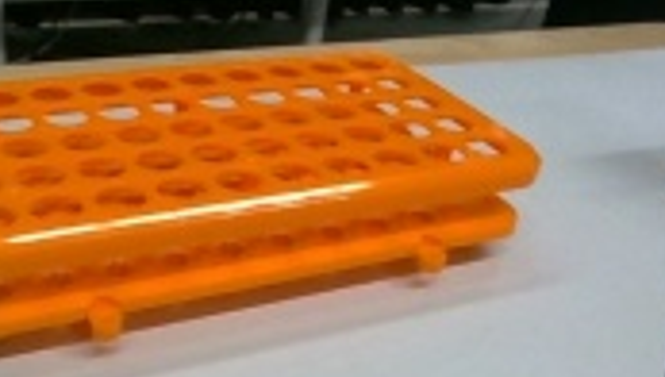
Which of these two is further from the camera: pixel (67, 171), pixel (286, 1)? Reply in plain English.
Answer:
Pixel (286, 1) is deeper.
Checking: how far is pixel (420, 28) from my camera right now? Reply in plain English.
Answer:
It's roughly 2667 mm from the lens.
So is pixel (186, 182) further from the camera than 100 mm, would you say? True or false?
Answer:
true
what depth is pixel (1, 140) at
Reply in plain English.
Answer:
About 300 mm from the camera.
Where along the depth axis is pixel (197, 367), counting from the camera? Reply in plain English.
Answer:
About 281 mm.
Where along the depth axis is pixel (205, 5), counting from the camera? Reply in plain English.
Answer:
2401 mm.
